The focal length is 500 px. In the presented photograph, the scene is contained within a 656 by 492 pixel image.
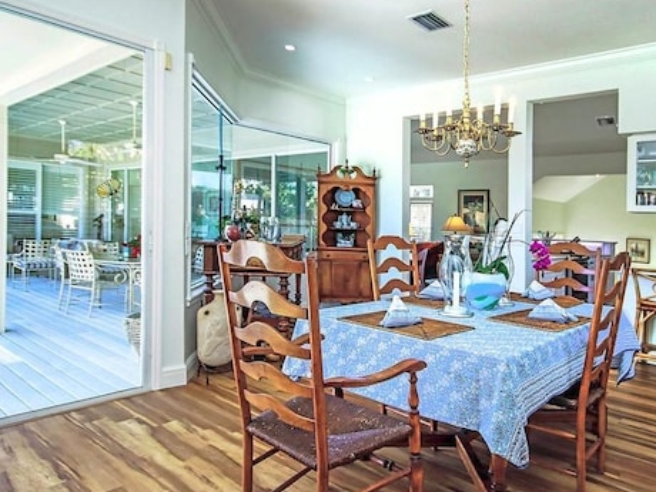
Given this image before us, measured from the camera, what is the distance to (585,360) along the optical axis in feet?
6.49

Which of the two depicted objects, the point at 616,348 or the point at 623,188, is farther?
the point at 623,188

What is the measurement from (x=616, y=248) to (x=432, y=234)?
3.83m

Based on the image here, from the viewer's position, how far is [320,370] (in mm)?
1453

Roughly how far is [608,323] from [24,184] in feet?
20.2

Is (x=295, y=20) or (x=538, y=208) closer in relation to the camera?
(x=295, y=20)

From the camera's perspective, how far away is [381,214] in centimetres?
623

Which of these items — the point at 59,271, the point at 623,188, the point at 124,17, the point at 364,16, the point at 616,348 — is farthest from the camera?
the point at 623,188

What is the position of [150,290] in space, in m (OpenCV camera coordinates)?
(-1.19, 0.30, 3.51)

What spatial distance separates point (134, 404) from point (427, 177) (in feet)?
29.5

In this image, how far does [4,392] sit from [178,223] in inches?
61.8

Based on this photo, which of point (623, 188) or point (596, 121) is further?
point (623, 188)

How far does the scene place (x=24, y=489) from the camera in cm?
227

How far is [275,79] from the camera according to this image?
5.72 metres

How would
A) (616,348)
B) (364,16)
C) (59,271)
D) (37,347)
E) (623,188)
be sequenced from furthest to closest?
(623,188), (59,271), (37,347), (364,16), (616,348)

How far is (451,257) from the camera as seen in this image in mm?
2362

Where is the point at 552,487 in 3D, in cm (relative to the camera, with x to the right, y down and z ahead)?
(102, 109, 216)

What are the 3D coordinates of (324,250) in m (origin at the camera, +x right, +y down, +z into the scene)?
(-0.03, 0.05, 6.01)

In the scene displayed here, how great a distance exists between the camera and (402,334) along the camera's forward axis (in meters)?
1.92

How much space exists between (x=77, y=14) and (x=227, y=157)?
8.11 ft

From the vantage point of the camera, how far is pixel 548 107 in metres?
6.22

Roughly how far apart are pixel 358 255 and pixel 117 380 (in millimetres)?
2974

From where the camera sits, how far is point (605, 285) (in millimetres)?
1831
